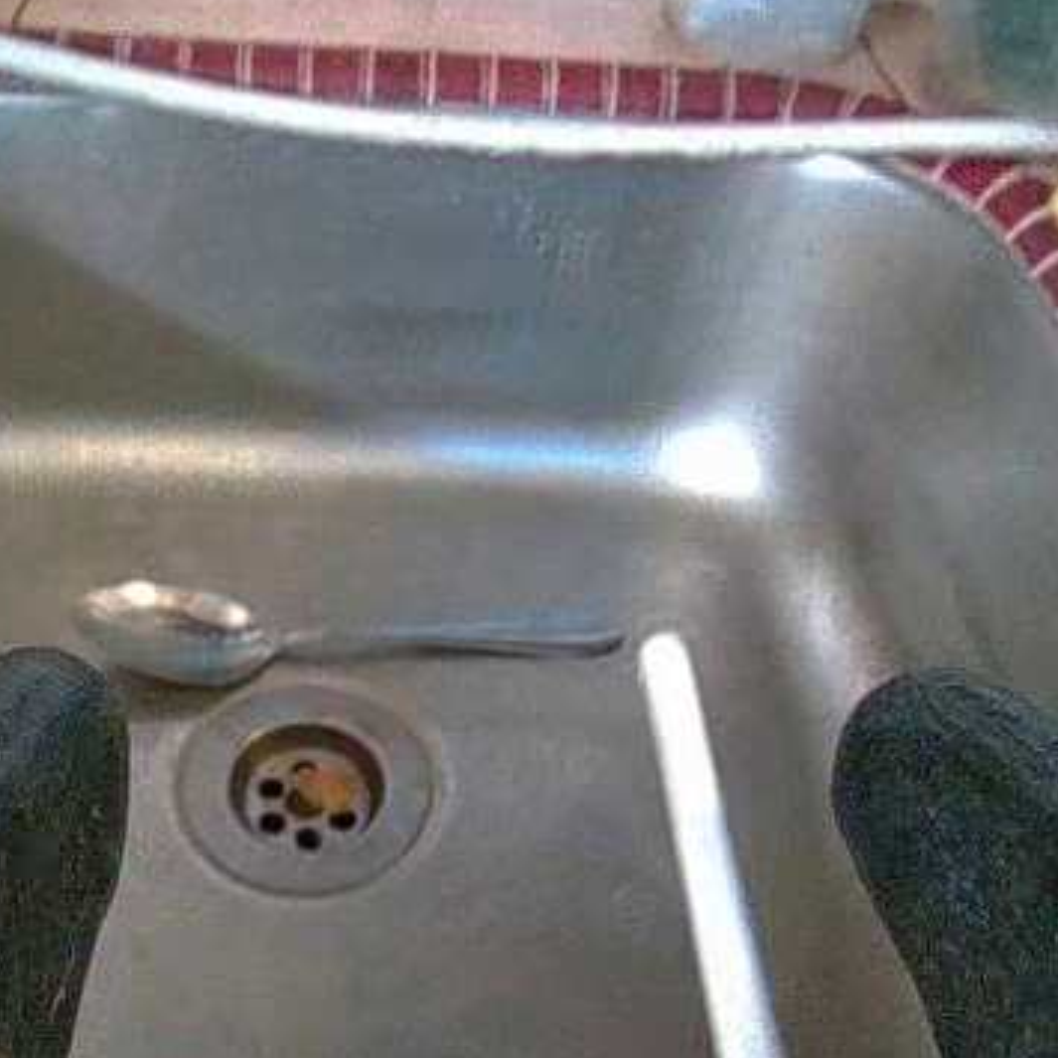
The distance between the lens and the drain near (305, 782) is 0.392 meters.
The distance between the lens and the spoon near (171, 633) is 0.404 meters.
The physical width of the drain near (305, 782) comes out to 0.081 meters.
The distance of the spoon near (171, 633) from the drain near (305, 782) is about 0.068 meters.
